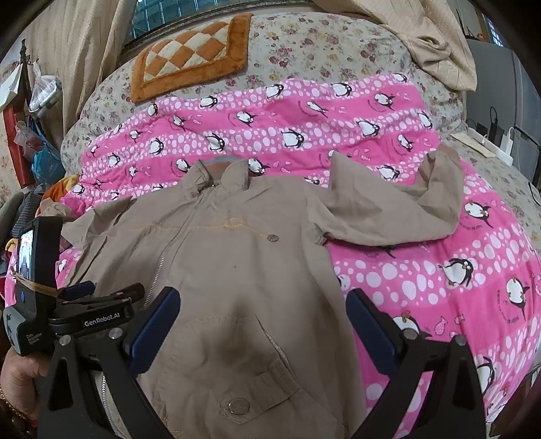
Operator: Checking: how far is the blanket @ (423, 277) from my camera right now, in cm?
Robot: ~17.8 cm.
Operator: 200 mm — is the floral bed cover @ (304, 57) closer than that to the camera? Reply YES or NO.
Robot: NO.
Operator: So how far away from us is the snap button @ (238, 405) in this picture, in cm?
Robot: ~11.7 cm.
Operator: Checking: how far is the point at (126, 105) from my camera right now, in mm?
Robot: ~501 mm.
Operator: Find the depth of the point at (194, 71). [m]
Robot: ~0.435 m.
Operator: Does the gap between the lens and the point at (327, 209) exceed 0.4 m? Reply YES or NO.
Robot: NO.
